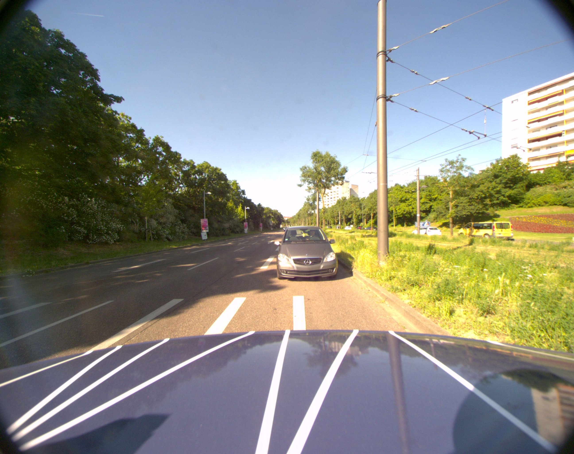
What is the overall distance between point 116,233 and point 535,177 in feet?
204

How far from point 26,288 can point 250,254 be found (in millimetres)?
8749

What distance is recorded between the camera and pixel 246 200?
190 ft

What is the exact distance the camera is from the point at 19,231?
11865mm

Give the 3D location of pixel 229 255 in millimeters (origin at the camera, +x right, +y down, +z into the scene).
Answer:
(-3763, 1645, 12865)

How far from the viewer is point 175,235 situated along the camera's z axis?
22.2 meters

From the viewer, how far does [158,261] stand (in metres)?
11.4

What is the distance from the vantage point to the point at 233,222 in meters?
47.3

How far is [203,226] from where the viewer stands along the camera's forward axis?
2495cm

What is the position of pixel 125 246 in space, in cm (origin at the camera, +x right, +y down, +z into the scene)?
(-1300, 138, 1608)

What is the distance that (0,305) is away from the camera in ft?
16.3

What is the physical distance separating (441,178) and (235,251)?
21234mm

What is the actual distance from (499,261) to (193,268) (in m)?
11.7

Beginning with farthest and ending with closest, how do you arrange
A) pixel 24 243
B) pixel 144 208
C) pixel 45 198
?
pixel 144 208
pixel 45 198
pixel 24 243

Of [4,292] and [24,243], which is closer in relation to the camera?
[4,292]

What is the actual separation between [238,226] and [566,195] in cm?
5723

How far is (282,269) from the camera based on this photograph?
5621mm

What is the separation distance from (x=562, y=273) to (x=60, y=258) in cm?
2141

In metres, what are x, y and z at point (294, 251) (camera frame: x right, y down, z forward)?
(0.20, 0.65, 6.04)

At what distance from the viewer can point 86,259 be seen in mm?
11265

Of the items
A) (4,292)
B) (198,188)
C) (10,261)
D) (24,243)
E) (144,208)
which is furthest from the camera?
(198,188)

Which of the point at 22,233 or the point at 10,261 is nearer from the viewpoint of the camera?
the point at 10,261

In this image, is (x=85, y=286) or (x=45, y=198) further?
(x=45, y=198)
